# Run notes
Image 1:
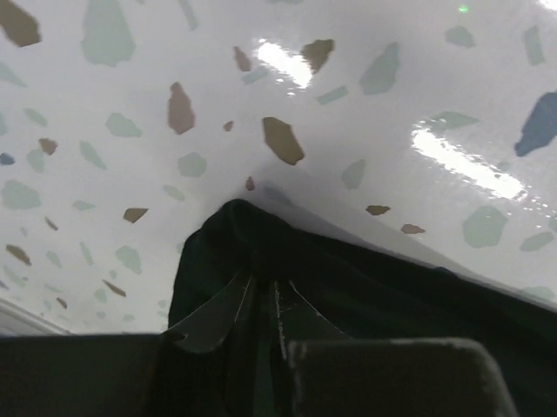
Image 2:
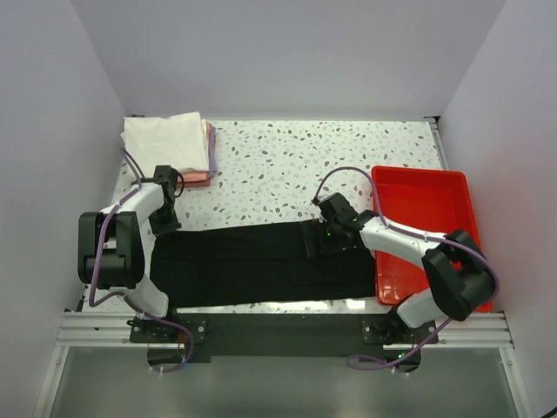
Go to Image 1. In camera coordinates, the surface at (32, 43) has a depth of 133mm.
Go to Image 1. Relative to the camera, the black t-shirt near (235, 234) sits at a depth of 157mm.
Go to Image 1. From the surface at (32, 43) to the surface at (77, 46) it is 21mm.
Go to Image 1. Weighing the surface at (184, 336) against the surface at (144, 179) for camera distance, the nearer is the surface at (184, 336).
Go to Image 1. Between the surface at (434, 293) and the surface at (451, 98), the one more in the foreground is the surface at (451, 98).
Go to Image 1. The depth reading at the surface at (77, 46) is 129mm.
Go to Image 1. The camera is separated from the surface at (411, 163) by 121mm.
